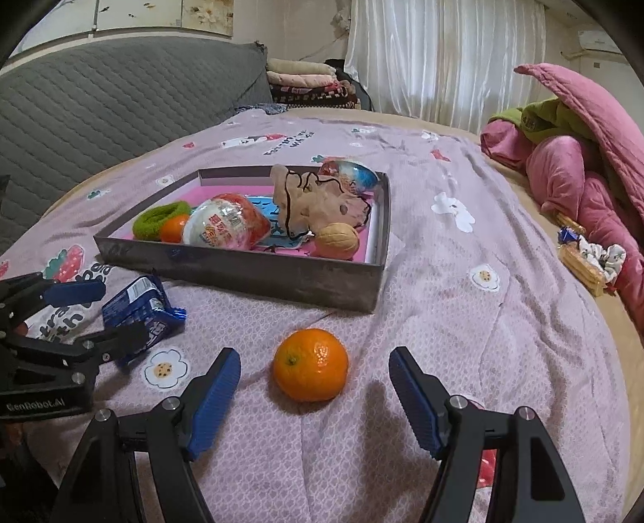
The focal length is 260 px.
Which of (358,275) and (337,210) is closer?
(358,275)

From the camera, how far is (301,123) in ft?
2.650

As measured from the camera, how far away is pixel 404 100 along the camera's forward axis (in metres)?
2.184

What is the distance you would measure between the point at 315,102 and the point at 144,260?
6.316ft

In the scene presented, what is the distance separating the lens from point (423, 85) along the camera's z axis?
2.029 meters

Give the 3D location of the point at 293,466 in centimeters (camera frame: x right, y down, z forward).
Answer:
(-1.3, 9.5, 9.1)

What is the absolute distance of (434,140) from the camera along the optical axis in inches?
27.00

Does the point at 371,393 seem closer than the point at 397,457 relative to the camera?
No

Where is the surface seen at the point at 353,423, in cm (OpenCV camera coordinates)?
(1.6, 7.9, 10.7)

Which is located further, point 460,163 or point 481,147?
point 481,147

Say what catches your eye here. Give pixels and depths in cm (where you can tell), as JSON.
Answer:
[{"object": "loose orange", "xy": [311, 364], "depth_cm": 11.2}, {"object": "bedspread", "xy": [465, 326], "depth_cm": 15.9}, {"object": "grey quilted headboard", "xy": [90, 105]}, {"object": "grey box", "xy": [278, 276], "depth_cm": 16.8}]

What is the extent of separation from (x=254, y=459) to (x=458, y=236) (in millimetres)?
276

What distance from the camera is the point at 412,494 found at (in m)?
0.074

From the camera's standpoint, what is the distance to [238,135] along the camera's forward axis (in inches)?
26.57

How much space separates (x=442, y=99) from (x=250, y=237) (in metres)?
2.810

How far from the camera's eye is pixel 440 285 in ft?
0.635

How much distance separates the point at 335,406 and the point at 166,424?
0.085 m

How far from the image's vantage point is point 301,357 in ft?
0.377
